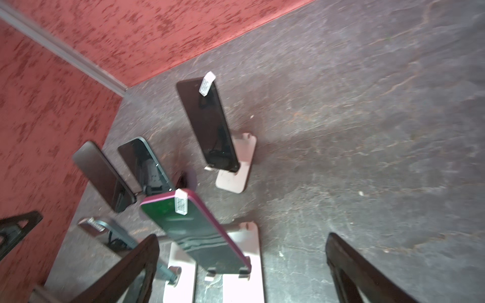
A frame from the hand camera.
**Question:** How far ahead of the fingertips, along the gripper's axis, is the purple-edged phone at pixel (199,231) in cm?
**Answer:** 6.2 centimetres

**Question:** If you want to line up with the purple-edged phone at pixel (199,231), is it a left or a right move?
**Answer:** left

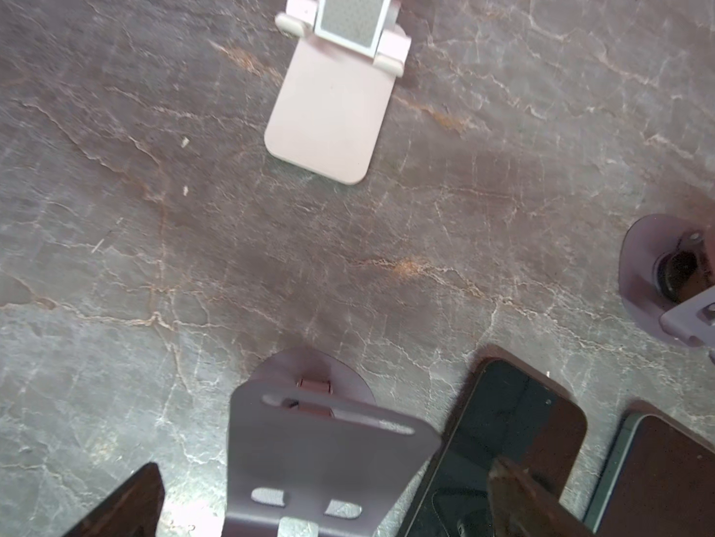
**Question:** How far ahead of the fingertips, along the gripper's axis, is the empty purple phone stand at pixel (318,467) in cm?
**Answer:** 0.6 centimetres

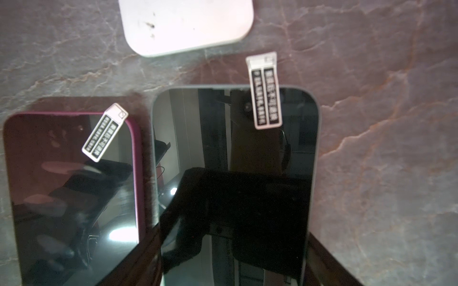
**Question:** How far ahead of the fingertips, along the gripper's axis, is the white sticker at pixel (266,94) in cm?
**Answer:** 1.9 centimetres

